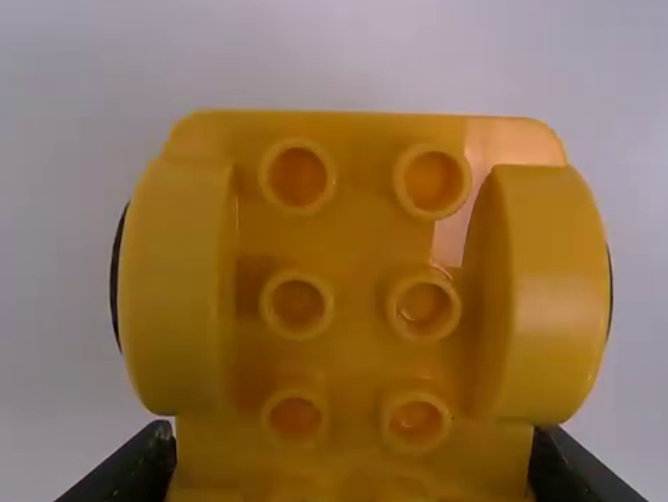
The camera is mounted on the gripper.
Operator: Tell me the distance from the camera to the surface at [102, 354]. Measure in centimetres. Roughly is fine.
Robot: 15
Operator: What's the distance to the surface at [440, 484] from the camera position? Measure in centimetres. Roughly is fine.
Robot: 8
Operator: In this picture, how far from the camera is the surface at [506, 193]? Measure in centimetres. Roughly is fine.
Robot: 7
Operator: From the camera's point of view, is the surface at [74, 210] more than 33 cm away? Answer yes or no.
Robot: No
Operator: Looking at this photo, what's the depth of the surface at [157, 319]? Measure in centimetres. Roughly is fine.
Robot: 6
